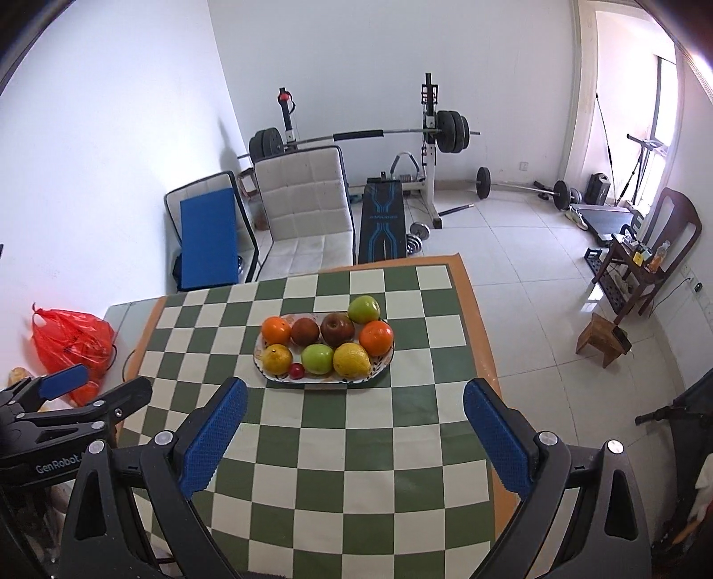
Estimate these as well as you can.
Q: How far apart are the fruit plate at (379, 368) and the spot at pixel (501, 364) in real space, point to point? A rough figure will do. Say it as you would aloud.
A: One hundred centimetres.
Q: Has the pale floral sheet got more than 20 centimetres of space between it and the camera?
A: No pale floral sheet visible.
